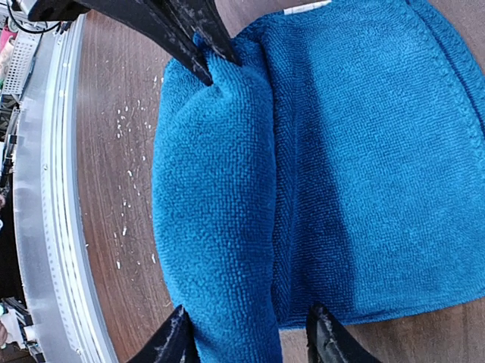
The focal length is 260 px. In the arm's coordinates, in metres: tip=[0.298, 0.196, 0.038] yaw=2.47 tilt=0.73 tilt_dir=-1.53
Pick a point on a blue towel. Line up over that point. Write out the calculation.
Blue towel: at (319, 177)
Spot straight below the gripper: (250, 317)
Offset right in the image ≈ 0.023 m
Offset up in the image ≈ 0.056 m
Image right, in the arm's axes = (cos(yaw), sin(yaw)) = (cos(2.47), sin(2.47)) = (-0.783, 0.622)
Image up, in the arm's axes = (-sin(yaw), cos(yaw)) = (-0.622, -0.783)
Move = offset right × image right + offset up × image up = 0.023 × (-0.783, 0.622) + 0.056 × (-0.622, -0.783) = (-0.053, -0.030) m
Target = tip + move = (0.298, 0.196) + (-0.053, -0.030) = (0.245, 0.166) m
Length of the move = √((-0.053)² + (-0.030)²) = 0.061 m
Lined up before moving (within 0.02 m)? 0.061 ≥ 0.02, so no
